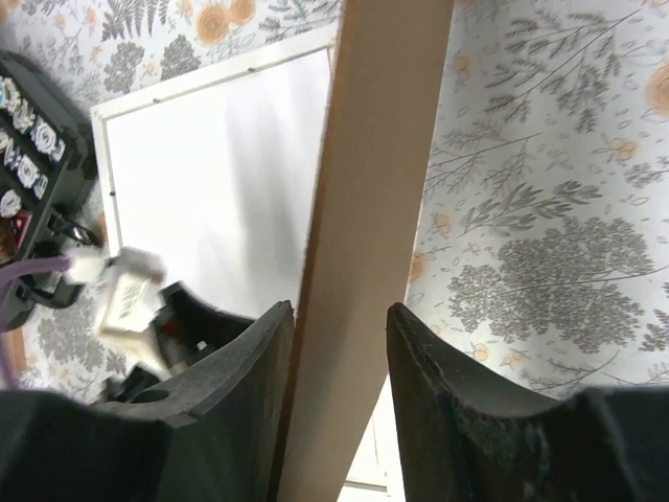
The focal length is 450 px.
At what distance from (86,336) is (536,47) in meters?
0.628

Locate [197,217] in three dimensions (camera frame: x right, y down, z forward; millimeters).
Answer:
(-154, -38, 511)

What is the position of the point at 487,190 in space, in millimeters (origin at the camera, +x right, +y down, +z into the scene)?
(126, -50, 371)

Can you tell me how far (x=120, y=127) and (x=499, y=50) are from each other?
0.422m

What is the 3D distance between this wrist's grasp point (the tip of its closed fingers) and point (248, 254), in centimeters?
34.9

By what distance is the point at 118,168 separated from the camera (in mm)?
541

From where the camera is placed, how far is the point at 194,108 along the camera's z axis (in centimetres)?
49.5

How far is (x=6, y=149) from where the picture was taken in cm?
58.6

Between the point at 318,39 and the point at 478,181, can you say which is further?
the point at 318,39

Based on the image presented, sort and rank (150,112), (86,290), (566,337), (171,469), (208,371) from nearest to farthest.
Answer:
(171,469)
(208,371)
(566,337)
(150,112)
(86,290)

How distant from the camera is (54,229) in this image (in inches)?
22.12

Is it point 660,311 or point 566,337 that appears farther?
point 566,337

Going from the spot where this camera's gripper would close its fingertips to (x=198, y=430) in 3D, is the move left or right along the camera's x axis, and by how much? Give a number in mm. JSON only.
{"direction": "left", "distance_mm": 18}

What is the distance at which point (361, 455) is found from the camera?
0.429m

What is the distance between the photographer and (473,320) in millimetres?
386

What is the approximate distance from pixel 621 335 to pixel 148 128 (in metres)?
0.516

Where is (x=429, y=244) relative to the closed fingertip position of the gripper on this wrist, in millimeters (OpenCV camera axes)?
(82, -26, 248)

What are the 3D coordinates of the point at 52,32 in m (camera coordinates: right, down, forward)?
(-0.367, -0.284, 0.592)

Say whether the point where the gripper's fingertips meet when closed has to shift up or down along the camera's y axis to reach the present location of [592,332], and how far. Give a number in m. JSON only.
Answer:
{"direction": "down", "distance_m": 0.043}

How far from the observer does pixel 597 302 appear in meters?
0.342

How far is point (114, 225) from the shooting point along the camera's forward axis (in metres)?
0.544

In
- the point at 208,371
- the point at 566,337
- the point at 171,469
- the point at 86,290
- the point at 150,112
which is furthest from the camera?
the point at 86,290

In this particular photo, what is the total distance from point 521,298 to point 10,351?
740 millimetres

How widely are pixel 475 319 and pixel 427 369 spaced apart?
31.7 centimetres

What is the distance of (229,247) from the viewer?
1.624 ft

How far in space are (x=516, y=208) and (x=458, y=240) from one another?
5.3 cm

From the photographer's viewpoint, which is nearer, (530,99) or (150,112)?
(530,99)
